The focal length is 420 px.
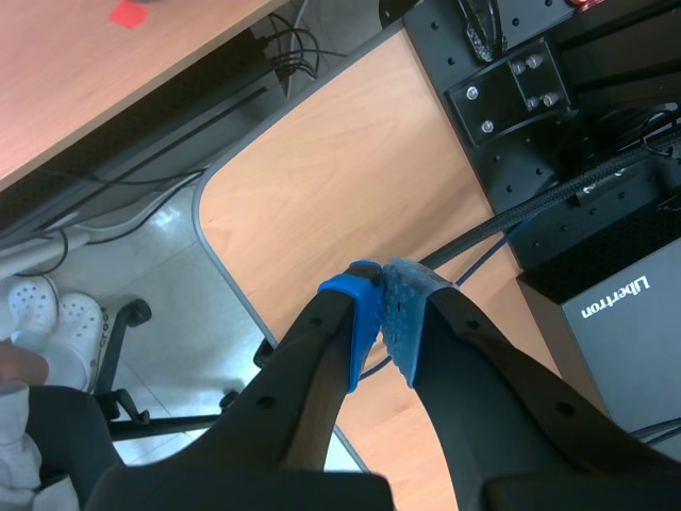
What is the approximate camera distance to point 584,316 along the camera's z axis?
334 millimetres

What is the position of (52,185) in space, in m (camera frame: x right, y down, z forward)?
(-0.357, -0.096, 0.508)

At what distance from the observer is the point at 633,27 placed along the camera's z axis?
0.744 ft

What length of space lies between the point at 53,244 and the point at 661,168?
1.11 meters

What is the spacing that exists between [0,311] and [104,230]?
340mm

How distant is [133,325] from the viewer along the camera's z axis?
44.20 inches

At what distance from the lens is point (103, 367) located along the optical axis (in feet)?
3.38

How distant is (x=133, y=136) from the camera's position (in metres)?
0.50

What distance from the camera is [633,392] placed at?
35.5cm

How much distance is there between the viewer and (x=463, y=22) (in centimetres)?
33.7

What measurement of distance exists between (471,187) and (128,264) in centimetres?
100.8

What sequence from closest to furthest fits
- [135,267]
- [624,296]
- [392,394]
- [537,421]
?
[537,421] < [624,296] < [392,394] < [135,267]

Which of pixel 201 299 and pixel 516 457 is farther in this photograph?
pixel 201 299

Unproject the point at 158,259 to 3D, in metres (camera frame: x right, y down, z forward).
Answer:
(-0.496, -0.013, 1.114)

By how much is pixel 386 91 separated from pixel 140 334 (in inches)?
42.09

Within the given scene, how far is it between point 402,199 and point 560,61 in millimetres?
156

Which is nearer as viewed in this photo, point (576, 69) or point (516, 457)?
point (516, 457)

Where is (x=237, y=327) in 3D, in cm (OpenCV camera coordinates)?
(-29.9, 17.9, 118.2)

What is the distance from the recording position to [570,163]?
36.9 cm

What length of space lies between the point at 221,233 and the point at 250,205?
3.6 cm

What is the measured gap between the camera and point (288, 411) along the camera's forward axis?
6.6 centimetres

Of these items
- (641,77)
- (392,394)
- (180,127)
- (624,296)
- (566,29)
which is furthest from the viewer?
(180,127)

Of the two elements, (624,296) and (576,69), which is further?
(624,296)
